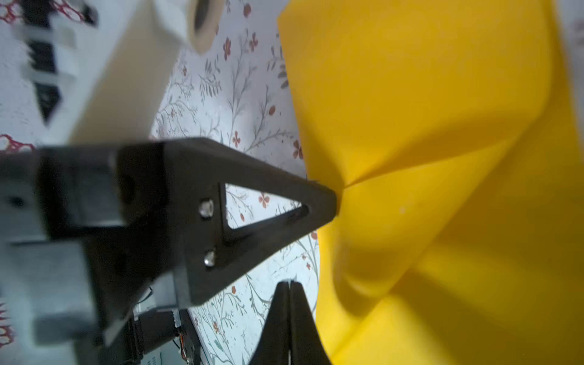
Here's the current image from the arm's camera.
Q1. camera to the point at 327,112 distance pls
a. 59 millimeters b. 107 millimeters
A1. b

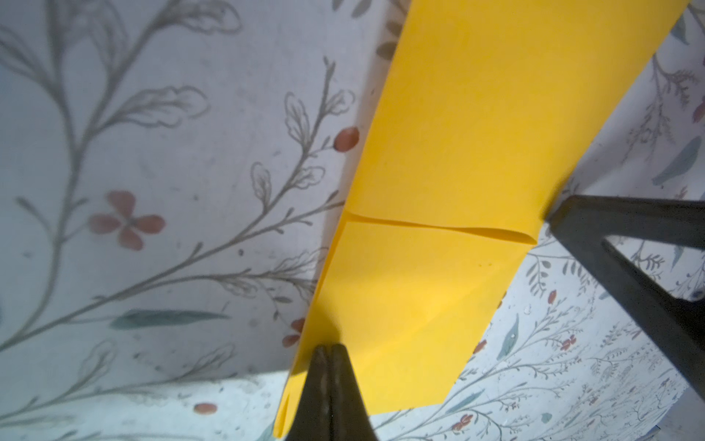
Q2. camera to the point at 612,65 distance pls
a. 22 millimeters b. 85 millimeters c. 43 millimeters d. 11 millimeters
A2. b

